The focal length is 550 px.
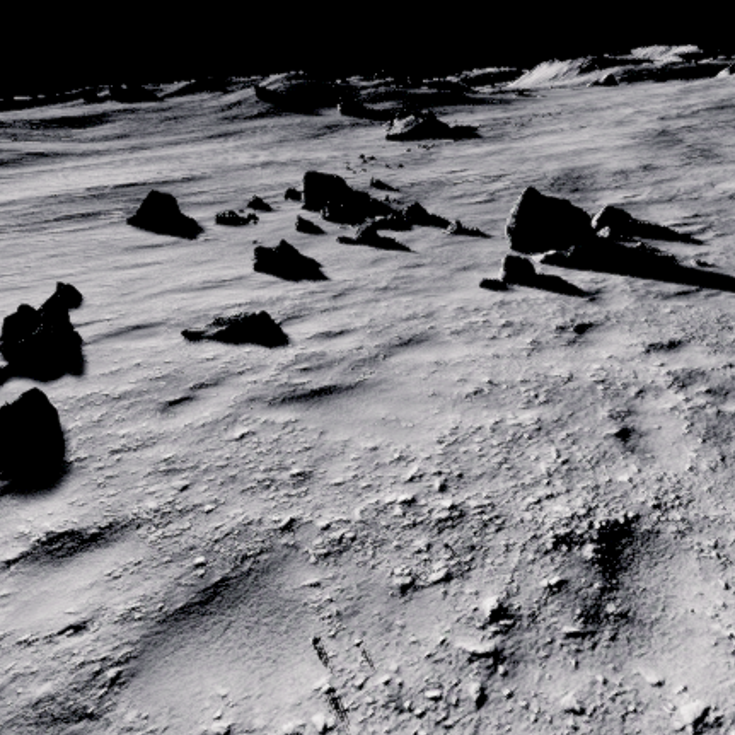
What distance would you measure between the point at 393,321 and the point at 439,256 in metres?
4.41

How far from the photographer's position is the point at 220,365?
648 centimetres

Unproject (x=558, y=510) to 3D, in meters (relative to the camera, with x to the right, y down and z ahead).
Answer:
(1.25, 0.91, 3.51)

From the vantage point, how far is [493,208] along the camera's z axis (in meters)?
16.5

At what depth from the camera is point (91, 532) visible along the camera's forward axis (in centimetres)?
379

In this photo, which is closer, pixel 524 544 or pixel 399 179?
pixel 524 544

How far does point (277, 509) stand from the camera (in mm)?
3825

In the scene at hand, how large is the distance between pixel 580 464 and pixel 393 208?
50.7ft

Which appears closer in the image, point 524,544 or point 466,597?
point 466,597

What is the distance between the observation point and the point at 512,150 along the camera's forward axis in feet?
101

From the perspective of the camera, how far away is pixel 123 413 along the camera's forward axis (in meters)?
5.45

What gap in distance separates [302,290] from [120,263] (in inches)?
244

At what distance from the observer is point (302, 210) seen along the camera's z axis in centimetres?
1938

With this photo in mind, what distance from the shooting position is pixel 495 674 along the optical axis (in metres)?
2.53

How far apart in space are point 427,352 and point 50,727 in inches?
181

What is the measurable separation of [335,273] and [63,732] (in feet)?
29.4

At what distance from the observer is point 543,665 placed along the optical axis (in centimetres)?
253

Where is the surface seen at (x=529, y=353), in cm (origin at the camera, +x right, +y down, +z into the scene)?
(186, -17, 607)

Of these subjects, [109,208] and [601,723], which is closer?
[601,723]

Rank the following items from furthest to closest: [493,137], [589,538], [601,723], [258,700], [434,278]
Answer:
[493,137] → [434,278] → [589,538] → [258,700] → [601,723]

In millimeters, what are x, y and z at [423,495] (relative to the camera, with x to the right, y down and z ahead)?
(402, 855, 3801)

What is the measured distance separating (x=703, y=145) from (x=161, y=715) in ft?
102

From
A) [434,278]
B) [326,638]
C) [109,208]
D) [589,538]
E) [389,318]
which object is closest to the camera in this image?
[326,638]
